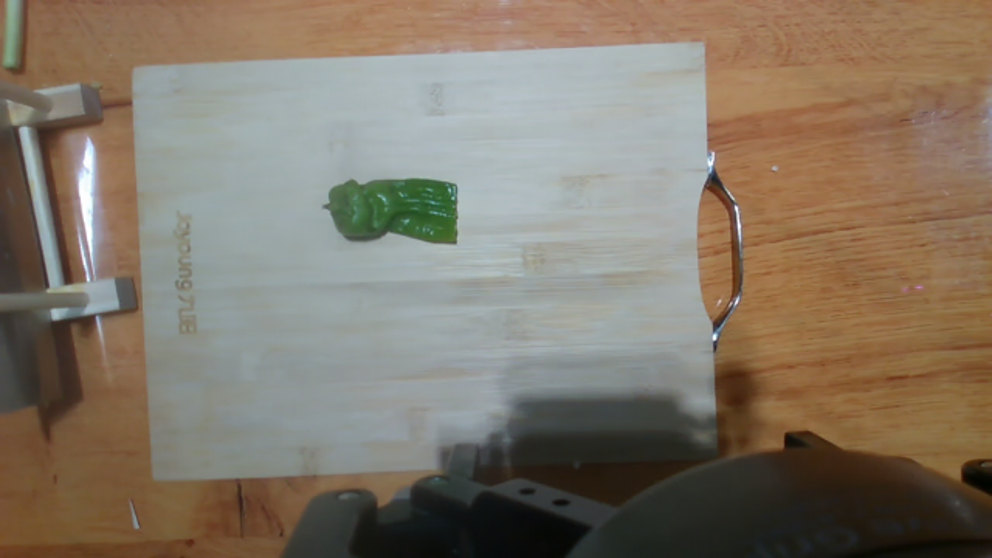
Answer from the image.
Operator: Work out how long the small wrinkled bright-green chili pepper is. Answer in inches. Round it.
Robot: 3
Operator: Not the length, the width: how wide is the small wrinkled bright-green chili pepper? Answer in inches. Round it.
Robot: 1
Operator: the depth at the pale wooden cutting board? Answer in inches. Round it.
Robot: 16
